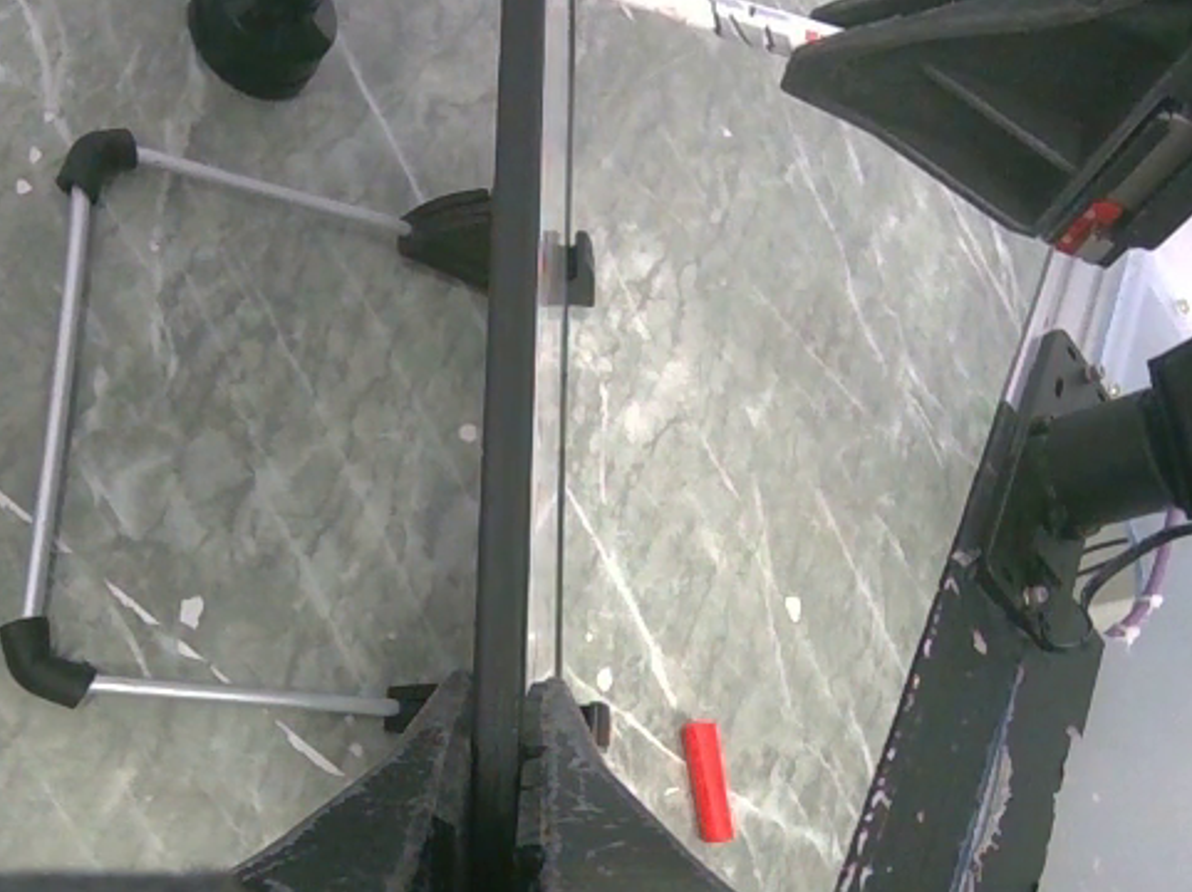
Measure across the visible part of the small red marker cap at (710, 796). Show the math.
Real span ≈ 4.3 cm
Endpoints: (698, 721), (718, 843)
Apparent span = √((718 - 698)² + (843 - 721)²) = 124 px
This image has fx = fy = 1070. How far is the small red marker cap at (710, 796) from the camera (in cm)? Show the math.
Depth = focal length · real span / apparent span = 1070 · 4.3 / 124 = 37.1 cm
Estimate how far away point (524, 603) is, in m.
0.12
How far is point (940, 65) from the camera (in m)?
0.27
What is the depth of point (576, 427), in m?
0.38
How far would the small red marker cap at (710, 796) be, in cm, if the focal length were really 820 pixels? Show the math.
Depth = focal length · real span / apparent span = 820 · 4.3 / 124 = 28.4 cm
